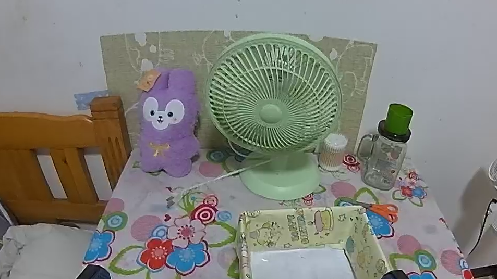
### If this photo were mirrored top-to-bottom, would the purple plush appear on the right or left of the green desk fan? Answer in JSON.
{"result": "left"}

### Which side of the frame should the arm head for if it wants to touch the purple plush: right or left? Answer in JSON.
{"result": "left"}

